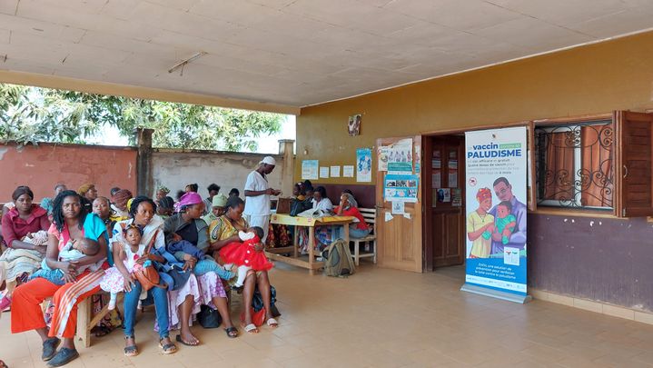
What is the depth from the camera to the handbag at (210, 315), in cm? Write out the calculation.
Edge pixels: (196, 317), (221, 317)
Real span across the line of sight: about 22.1 cm
Apparent span = 221 - 196 = 25 px
Focal length: about 440 px
Depth = focal length * real span / apparent span = 440 * 22.1 / 25 = 389.0 cm
